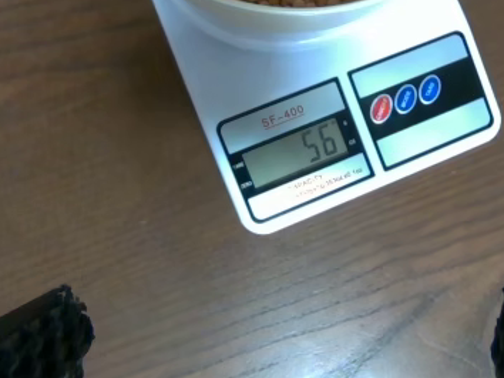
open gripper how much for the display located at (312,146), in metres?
0.019 m
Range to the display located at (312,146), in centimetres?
24.4 cm
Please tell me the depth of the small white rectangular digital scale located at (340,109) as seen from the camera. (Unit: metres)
0.245 m
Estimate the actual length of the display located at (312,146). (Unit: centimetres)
5.2 cm
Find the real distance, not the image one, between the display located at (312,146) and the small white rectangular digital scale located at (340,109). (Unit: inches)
1.0 in
